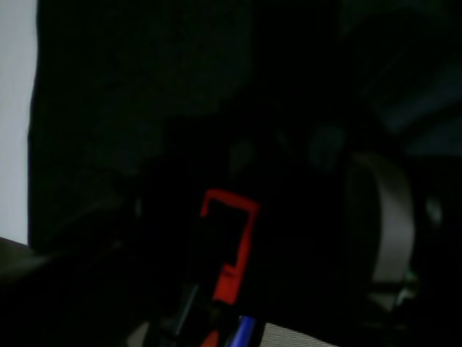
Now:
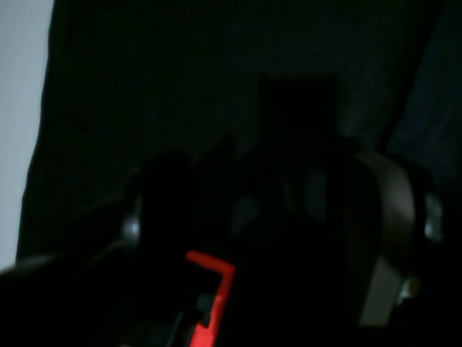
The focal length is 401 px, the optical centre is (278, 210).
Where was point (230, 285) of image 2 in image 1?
[255, 224]
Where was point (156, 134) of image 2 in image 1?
[165, 64]
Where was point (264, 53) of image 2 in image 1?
out of view
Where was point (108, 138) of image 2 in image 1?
[113, 70]
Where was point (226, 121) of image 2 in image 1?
[243, 47]
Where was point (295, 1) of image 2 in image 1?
out of view
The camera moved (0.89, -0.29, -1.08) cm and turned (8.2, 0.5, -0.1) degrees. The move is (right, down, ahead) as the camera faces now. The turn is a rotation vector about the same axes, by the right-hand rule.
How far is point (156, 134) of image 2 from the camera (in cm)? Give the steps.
Match in image 1: (165, 64)
Lens distortion: small
Corrected for the turn = (165, 64) rotated by (-8.2, -0.5, 0.1) degrees = (166, 126)
Disparity in x = 166 - 156 = 10 px
Pixels from centre = 166 - 278 = -112 px
Depth = (focal length * move right - pixels from centre * move ahead) / disparity = (401 * 0.89 - (-112) * (-1.08)) / 10 = (356.89 - 120.96) / 10 = 235.93 / 10 = 23.6 cm
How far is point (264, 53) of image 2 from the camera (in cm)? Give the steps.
Match in image 1: out of view, so can't triangulate
Estimated depth ≈ 20.6 cm
